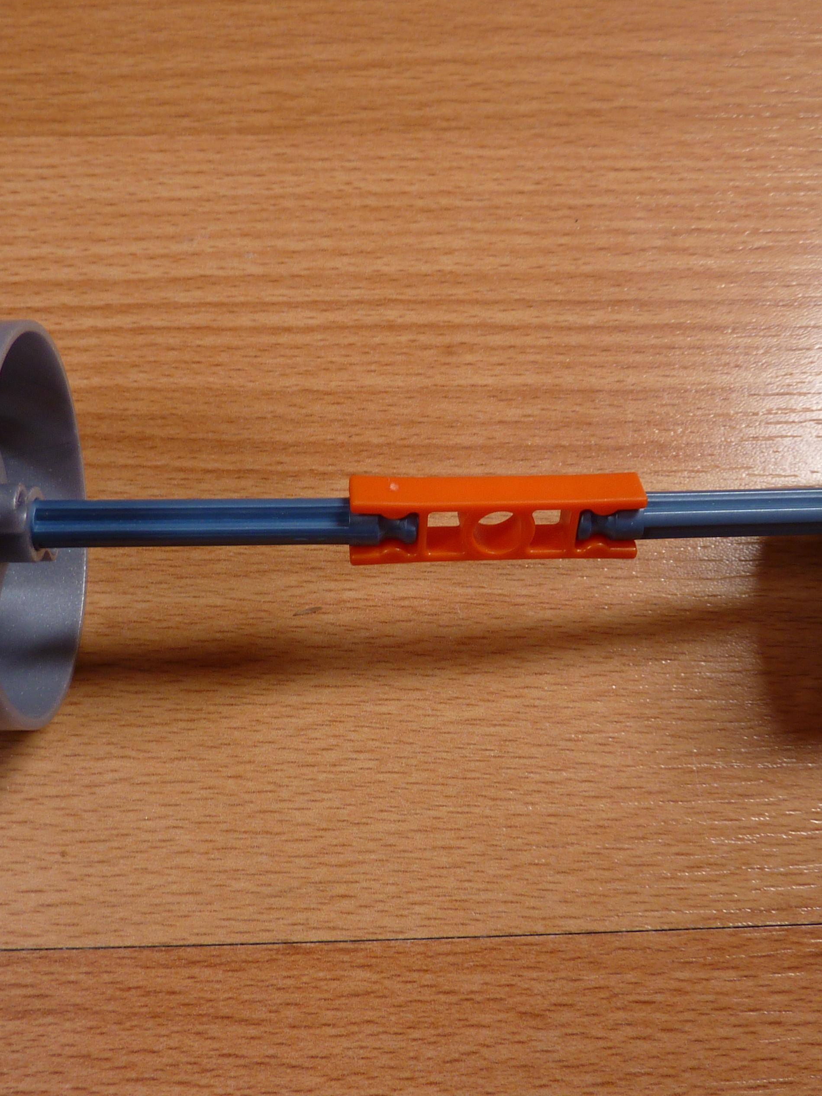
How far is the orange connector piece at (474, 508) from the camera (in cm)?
14.6
